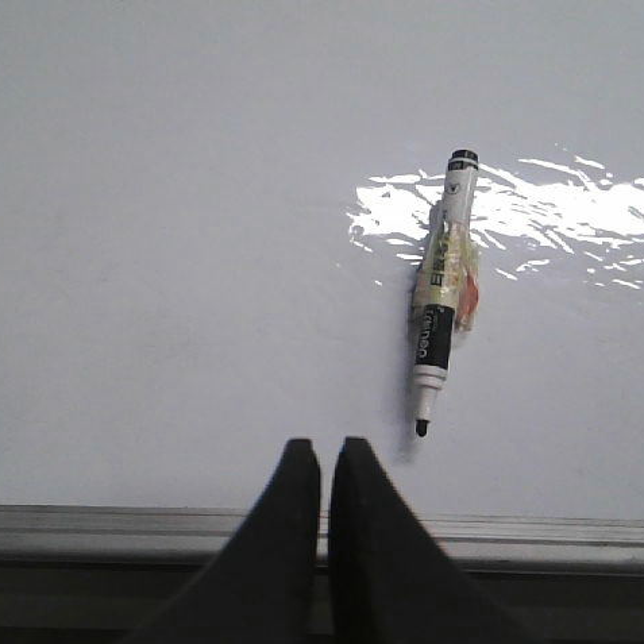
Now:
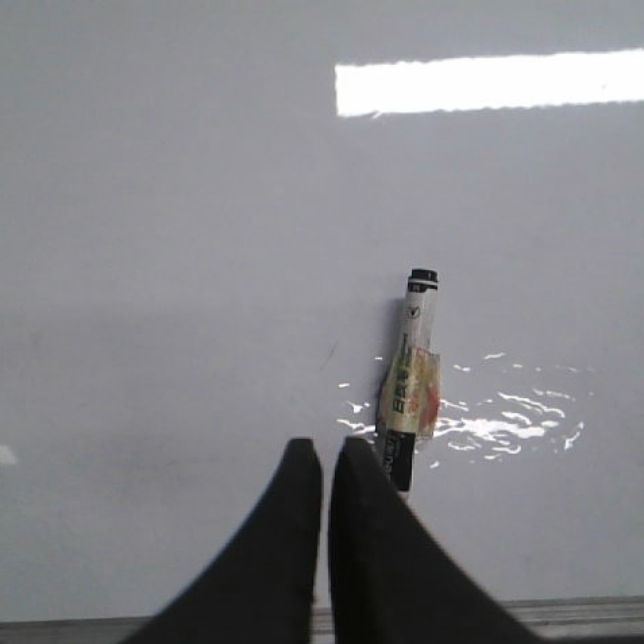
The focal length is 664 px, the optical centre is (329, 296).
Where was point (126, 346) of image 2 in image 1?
[149, 222]
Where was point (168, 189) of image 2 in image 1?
[207, 84]
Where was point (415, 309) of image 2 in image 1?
[455, 186]
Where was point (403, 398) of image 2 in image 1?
[441, 272]
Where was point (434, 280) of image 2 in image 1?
[474, 159]
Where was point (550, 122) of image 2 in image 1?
[586, 50]
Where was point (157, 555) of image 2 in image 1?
[160, 437]
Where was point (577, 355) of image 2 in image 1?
[624, 263]
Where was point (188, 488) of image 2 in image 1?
[201, 367]
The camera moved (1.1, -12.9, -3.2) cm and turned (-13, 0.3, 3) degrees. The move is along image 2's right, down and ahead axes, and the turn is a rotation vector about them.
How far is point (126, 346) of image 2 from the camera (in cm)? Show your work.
In image 1: (149, 222)
Lens distortion: small
Corrected for the turn = (149, 222) rotated by (13, -0.3, -3) degrees = (128, 73)
Parallax in y = 73 - 346 = -273 px
Pixels from centre = 73 - 296 = -223 px
Depth = (focal length * move down - pixels from centre * move ahead) / parallax = (664 * (-12.9) - (-223) * (-3.2)) / (-273) = (-8565.6 - 713.6) / (-273) = -9279.2 / (-273) = 34.0 cm
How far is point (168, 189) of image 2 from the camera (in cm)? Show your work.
In image 1: (207, 84)
Lens distortion: small
Corrected for the turn = (207, 84) rotated by (13, -0.3, -3) degrees = (174, -91)
Parallax in y = -91 - 189 = -280 px
Pixels from centre = -91 - 296 = -387 px
Depth = (focal length * move down - pixels from centre * move ahead) / parallax = (664 * (-12.9) - (-387) * (-3.2)) / (-280) = (-8565.6 - 1238.4) / (-280) = -9804 / (-280) = 35.0 cm
